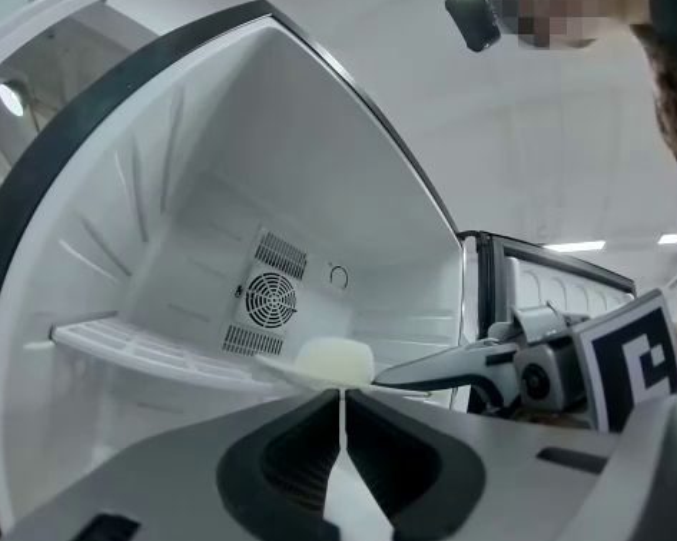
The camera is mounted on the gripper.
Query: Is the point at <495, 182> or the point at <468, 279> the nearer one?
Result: Should be the point at <468, 279>.
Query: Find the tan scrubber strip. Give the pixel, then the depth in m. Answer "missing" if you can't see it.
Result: missing
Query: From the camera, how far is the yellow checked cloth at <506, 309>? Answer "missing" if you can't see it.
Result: missing
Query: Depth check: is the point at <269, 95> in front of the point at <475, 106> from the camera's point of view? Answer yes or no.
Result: yes
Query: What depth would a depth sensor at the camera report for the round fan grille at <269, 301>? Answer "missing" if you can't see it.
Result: Close to 0.299 m.
